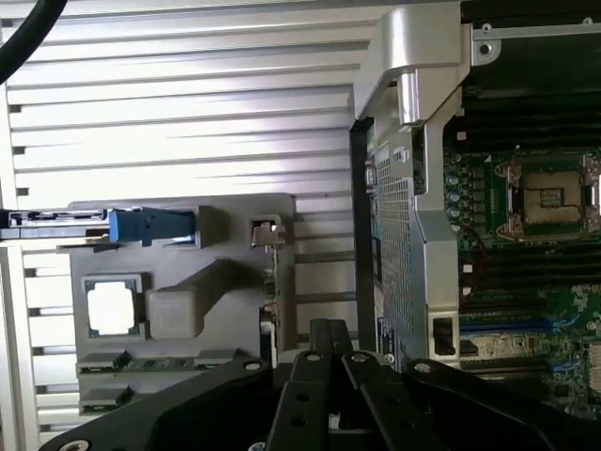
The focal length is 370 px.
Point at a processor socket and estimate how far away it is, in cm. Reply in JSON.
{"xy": [551, 192], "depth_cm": 33.1}
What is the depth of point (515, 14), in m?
0.18
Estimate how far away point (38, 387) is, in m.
0.37
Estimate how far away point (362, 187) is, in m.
0.34
